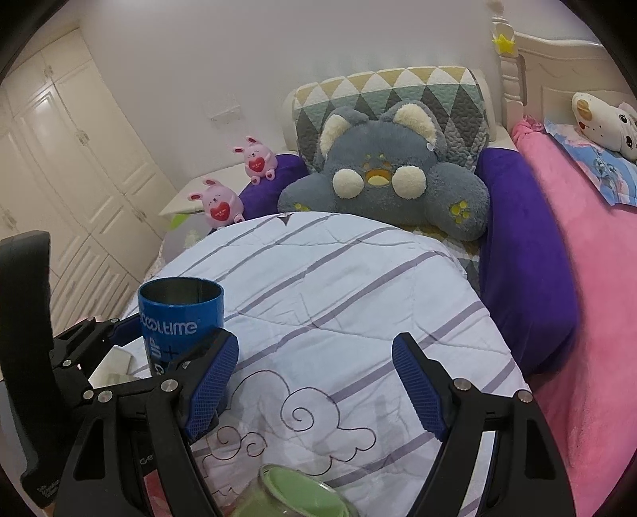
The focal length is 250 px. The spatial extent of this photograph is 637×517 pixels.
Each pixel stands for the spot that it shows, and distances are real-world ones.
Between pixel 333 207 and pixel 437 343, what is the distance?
607 millimetres

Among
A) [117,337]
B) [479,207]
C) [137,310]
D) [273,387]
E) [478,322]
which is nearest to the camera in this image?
[117,337]

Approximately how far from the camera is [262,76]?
816 mm

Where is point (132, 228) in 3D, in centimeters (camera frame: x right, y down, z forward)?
(-138.9, -34.0, 148.0)

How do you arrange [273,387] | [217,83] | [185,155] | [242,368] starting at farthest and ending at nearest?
[185,155]
[217,83]
[242,368]
[273,387]

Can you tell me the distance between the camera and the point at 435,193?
1.806ft

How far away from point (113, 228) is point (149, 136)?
2.436 ft

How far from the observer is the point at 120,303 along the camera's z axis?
1.426 m

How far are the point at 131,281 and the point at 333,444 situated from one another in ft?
6.489

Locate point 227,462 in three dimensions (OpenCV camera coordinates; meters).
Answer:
(-0.073, 0.158, 0.150)

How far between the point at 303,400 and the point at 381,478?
0.085 meters

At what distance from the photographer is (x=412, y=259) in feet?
0.711

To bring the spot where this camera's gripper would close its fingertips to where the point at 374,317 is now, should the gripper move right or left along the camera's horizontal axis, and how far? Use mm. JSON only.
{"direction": "right", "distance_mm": 48}

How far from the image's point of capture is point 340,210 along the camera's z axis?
71.4 cm

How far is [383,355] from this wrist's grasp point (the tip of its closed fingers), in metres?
0.071

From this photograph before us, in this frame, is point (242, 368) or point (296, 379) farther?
point (242, 368)

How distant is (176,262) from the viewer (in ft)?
1.206

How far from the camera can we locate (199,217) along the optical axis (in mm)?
1086

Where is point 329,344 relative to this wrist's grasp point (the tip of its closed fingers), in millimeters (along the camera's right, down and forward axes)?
(11, 22, 64)

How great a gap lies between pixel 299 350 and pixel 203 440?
0.421 ft

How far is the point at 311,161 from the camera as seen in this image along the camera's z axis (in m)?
0.845

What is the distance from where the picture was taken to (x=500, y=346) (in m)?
0.142

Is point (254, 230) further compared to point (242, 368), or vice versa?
point (254, 230)

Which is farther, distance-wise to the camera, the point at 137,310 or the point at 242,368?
the point at 137,310

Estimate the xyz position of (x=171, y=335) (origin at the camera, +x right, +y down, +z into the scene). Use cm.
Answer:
(-8.9, 3.9, 13.1)

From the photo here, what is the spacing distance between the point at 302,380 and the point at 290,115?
91.4cm

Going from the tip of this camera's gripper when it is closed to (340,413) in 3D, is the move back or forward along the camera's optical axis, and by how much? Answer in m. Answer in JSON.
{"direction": "forward", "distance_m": 0.025}
